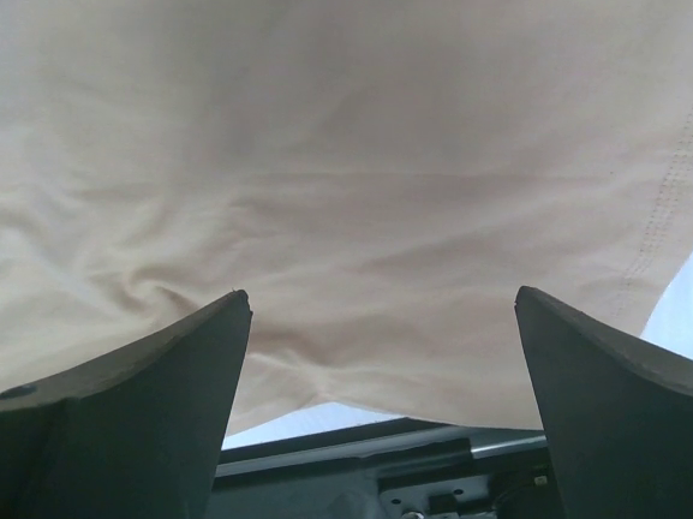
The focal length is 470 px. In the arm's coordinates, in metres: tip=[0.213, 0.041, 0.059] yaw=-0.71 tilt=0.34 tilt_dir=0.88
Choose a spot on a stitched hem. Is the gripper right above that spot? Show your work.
Stitched hem: pixel (691, 154)
Going straight down, the gripper lands at: (386, 223)
Gap right in the picture ≈ 0.115 m
Gap up in the picture ≈ 0.030 m
Picture right, in the arm's axes = (cos(yaw), sin(yaw)) = (cos(-0.71), sin(-0.71)) = (0.758, -0.652)
Picture up, in the arm's axes = (-sin(yaw), cos(yaw)) = (0.652, 0.758)
Move = gap right × picture right + gap up × picture up = 0.115 × (0.758, -0.652) + 0.030 × (0.652, 0.758) = (0.107, -0.052) m
Goal = tip + move = (0.213, 0.041) + (0.107, -0.052) = (0.320, -0.011) m
Length of the move = √(0.107² + (-0.052)²) = 0.119 m
Lined up (within 0.02 m)? 0.119 ≥ 0.02, so no
